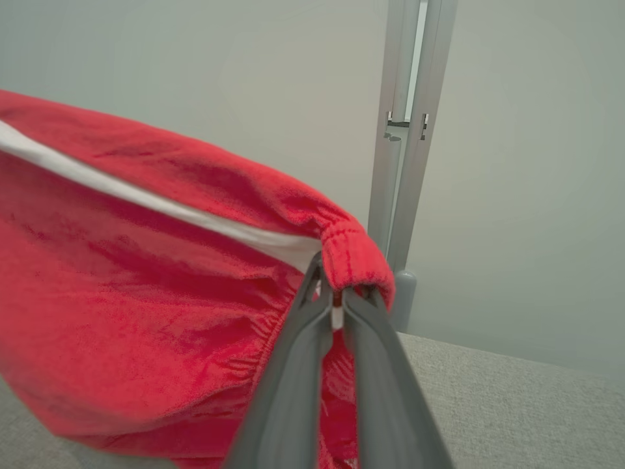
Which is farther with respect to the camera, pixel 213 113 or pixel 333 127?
pixel 213 113

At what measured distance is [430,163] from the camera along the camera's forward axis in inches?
17.61

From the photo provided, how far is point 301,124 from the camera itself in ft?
1.524

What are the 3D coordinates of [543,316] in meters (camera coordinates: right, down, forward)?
(0.380, 0.135, 0.506)

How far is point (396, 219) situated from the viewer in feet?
1.655

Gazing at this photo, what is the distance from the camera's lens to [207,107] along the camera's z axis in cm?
49.4

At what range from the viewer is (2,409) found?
8.27 inches

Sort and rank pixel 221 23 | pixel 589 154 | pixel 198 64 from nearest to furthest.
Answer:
1. pixel 589 154
2. pixel 221 23
3. pixel 198 64

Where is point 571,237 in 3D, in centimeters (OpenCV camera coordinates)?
(36.9, 0.4, 43.3)

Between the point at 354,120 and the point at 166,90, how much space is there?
298 millimetres

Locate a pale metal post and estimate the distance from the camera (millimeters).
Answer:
(419, 161), 450 millimeters

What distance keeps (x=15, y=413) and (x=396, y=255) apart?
477mm

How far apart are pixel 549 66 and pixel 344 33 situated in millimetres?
246

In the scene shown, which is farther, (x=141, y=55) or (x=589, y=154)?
(x=141, y=55)

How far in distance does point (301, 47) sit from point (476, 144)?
0.265 m

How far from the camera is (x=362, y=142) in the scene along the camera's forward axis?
0.455 m

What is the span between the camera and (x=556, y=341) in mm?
520

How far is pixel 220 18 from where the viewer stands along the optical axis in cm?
42.7
